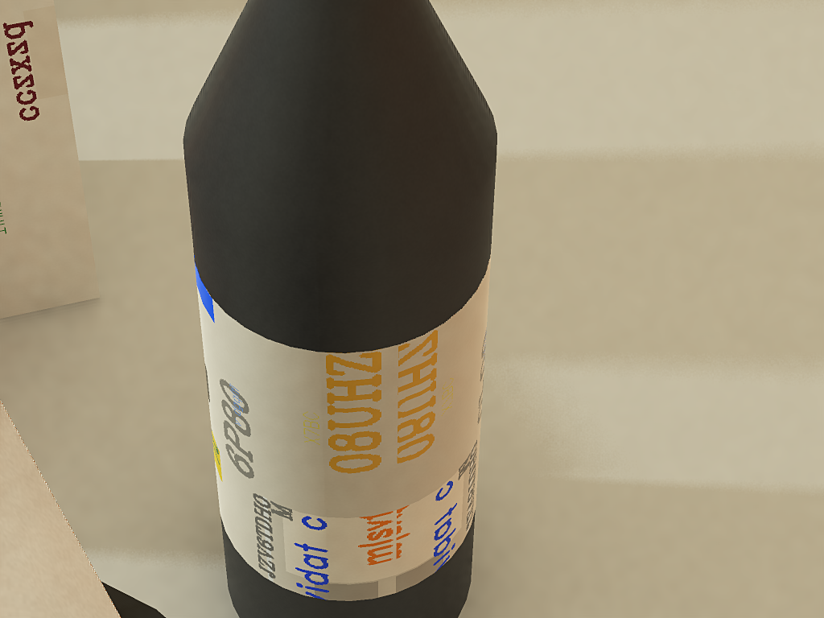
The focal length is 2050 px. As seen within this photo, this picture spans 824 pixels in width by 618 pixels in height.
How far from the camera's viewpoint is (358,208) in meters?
0.466

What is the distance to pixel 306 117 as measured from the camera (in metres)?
0.457

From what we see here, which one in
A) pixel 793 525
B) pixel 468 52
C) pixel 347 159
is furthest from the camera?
pixel 468 52

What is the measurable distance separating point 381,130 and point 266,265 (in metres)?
0.045

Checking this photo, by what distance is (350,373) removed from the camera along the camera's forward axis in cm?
50.4

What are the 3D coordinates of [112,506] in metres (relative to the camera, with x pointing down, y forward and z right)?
(0.063, 0.650, -0.095)

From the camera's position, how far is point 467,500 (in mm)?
581

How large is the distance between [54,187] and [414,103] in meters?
0.231

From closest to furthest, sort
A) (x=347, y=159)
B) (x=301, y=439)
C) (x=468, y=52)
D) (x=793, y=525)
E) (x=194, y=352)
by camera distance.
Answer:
(x=347, y=159) → (x=301, y=439) → (x=793, y=525) → (x=194, y=352) → (x=468, y=52)

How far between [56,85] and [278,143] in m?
0.189

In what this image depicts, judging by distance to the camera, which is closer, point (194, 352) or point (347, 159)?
point (347, 159)

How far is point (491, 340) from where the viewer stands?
2.287 ft

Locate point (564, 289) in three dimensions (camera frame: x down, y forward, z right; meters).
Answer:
(-0.007, 0.713, 0.053)

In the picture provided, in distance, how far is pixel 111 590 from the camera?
0.430 metres

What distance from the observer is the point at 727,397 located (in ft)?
2.238

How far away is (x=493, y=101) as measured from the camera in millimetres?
774

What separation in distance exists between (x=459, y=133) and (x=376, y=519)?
126 millimetres

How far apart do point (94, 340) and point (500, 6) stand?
0.737ft

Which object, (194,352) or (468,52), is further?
(468,52)

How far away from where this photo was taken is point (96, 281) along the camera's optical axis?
0.700m

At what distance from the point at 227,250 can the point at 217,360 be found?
0.163 ft

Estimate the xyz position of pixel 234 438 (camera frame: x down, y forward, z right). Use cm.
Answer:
(3.5, 54.6, -4.7)
